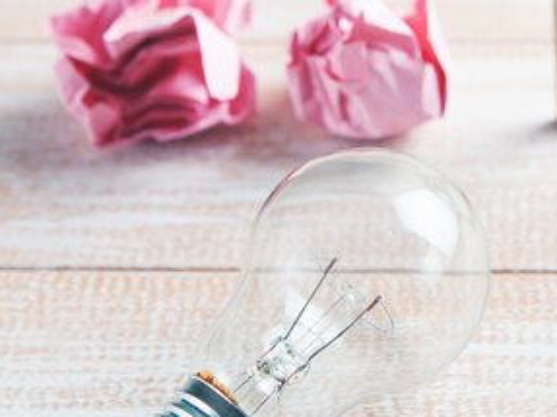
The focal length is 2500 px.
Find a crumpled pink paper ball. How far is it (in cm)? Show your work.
Pixel: (152, 55)
Edges: (51, 28), (253, 82)
Size in the image = sqrt((253 - 51)^2 + (82 - 28)^2) = 209 px
True size ≈ 6.0 cm
Distance from the camera = focal length * true size / size in the image = 2500 * 6.0 / 209 = 71.8 cm
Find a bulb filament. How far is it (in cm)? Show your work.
Pixel: (295, 344)
Edges: (239, 402), (358, 293)
Size in the image = sqrt((358 - 239)^2 + (402 - 293)^2) = 161 px
True size ≈ 4.0 cm
Distance from the camera = focal length * true size / size in the image = 2500 * 4.0 / 161 = 62.1 cm
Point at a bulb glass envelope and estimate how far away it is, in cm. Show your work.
Pixel: (350, 293)
Edges: (245, 410), (447, 181)
Size in the image = sqrt((447 - 245)^2 + (410 - 181)^2) = 305 px
True size ≈ 7.7 cm
Distance from the camera = focal length * true size / size in the image = 2500 * 7.7 / 305 = 63.1 cm
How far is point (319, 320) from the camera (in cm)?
63.6
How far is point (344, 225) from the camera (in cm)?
63.7
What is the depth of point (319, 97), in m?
0.714
